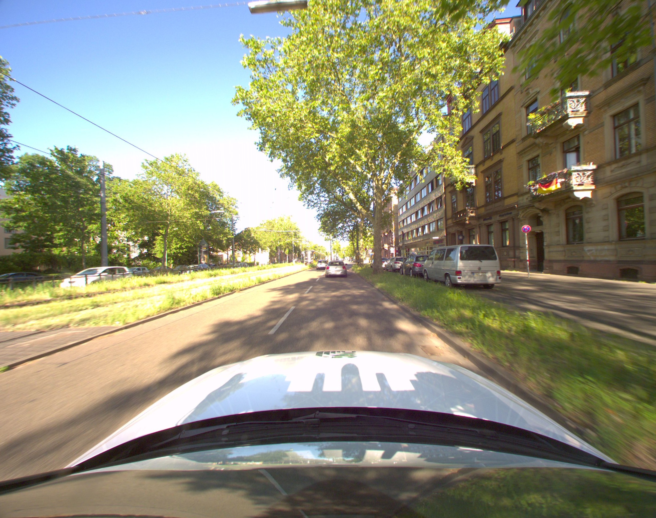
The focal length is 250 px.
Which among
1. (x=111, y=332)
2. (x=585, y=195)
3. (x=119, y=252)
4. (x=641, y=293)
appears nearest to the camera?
(x=111, y=332)

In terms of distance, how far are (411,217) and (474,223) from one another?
2158 cm

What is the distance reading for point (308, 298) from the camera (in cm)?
947

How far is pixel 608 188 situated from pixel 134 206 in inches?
1759

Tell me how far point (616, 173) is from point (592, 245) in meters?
3.42

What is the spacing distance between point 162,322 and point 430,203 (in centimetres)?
3535

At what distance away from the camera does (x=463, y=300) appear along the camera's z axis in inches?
252

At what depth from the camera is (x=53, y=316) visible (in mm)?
6901

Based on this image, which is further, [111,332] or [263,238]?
[263,238]

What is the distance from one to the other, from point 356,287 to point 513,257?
43.2ft

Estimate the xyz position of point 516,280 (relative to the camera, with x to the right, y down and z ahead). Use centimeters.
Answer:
(972, 120, 1295)

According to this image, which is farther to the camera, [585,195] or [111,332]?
[585,195]

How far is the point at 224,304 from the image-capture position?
867cm

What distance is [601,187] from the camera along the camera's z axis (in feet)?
38.9

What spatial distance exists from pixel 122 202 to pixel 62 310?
29635 millimetres

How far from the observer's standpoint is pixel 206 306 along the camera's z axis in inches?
326

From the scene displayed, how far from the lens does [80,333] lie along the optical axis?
16.6 feet

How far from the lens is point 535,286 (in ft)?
34.2

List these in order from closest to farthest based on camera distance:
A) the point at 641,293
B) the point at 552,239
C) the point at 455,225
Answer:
the point at 641,293, the point at 552,239, the point at 455,225

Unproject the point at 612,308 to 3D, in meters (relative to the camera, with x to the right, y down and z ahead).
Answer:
(6.85, 1.23, 6.01)

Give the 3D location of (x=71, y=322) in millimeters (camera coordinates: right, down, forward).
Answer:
(-6455, 1571, 6062)

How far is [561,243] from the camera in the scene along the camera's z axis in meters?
14.2

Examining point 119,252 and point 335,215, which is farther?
point 119,252
